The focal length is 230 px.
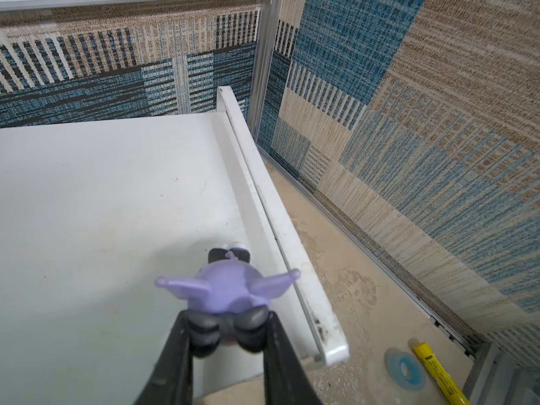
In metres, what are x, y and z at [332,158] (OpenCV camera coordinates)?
(0.149, -0.105, 0.594)

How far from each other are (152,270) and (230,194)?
0.228 feet

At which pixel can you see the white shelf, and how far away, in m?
(66, 192), 0.134 m

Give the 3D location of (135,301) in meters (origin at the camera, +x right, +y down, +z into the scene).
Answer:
(-0.070, 0.048, 0.109)

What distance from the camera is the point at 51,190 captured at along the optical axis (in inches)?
5.19

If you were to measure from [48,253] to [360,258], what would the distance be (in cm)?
56.6

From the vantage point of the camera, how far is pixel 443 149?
421 millimetres

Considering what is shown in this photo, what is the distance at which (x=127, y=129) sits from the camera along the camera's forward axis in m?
0.179

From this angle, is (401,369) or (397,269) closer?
(401,369)

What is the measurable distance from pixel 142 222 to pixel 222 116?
0.409 ft

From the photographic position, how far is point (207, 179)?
0.545 ft

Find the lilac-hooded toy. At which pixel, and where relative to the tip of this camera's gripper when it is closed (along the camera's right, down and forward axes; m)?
(224, 287), offset (-0.002, -0.019, -0.012)

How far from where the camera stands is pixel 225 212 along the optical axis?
15.3 centimetres

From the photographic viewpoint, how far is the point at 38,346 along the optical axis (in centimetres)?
9.0

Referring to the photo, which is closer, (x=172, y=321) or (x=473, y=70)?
(x=172, y=321)

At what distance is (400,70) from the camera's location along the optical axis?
1.348ft

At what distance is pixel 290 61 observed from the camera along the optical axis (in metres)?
0.557

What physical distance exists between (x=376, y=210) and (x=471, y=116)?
240mm

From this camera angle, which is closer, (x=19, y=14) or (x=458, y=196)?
(x=19, y=14)
